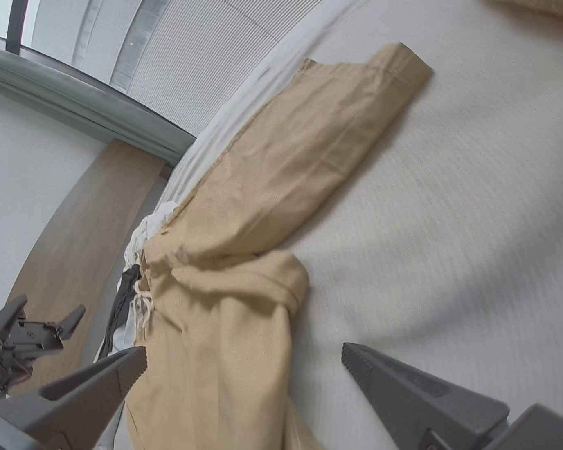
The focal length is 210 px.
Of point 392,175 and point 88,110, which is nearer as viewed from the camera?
point 392,175

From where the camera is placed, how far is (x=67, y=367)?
44.0 cm

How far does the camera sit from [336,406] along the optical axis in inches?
2.65

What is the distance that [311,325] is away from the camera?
98 mm

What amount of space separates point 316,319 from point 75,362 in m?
1.011

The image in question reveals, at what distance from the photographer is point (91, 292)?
65.4 centimetres

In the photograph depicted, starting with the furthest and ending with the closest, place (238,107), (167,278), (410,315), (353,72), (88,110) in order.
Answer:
(88,110) → (238,107) → (167,278) → (353,72) → (410,315)

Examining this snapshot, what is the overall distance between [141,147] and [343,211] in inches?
57.31

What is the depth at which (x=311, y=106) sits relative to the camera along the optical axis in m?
0.201

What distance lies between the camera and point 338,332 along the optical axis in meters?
0.086

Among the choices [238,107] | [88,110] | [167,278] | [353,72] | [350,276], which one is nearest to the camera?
[350,276]

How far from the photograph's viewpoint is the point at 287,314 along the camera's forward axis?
9.6 cm

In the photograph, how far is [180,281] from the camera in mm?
172

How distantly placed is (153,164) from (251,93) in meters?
1.024

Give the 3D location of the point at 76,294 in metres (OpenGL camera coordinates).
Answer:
(-0.852, -0.282, -0.603)

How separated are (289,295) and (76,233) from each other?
1.126m

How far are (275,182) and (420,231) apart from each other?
3.98 inches

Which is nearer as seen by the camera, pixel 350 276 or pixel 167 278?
pixel 350 276

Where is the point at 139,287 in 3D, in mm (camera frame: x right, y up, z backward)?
(-242, -107, -302)

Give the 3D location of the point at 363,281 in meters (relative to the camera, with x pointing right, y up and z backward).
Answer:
(0.037, -0.024, -0.090)

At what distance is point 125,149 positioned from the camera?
42.88 inches

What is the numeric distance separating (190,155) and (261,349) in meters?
0.978
